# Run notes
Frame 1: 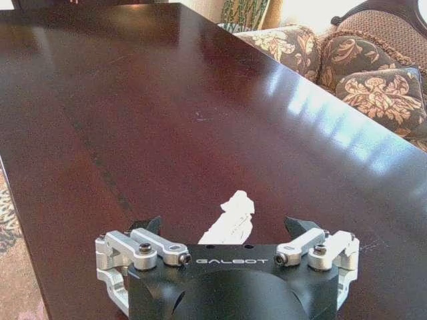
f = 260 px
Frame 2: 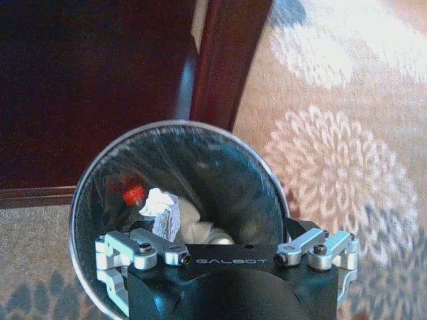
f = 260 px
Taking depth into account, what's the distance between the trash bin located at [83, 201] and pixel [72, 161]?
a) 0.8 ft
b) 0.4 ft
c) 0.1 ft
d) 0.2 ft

a) 0.8 ft

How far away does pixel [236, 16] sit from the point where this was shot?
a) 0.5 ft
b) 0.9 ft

b) 0.9 ft

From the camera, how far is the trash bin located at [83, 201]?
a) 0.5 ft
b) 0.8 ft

b) 0.8 ft

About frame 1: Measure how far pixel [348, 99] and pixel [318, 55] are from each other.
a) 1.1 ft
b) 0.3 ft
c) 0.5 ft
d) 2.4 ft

a) 1.1 ft

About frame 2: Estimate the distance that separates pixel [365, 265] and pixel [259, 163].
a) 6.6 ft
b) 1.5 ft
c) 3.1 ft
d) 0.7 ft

b) 1.5 ft

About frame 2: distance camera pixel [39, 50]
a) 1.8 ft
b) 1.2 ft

a) 1.8 ft

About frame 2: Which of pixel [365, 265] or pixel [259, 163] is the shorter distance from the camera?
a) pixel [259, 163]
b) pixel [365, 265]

a) pixel [259, 163]

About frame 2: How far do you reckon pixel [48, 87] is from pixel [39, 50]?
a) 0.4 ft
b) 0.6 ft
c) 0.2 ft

a) 0.4 ft

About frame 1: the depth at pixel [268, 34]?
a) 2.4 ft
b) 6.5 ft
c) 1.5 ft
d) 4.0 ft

d) 4.0 ft

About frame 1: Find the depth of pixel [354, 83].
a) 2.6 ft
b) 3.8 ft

b) 3.8 ft

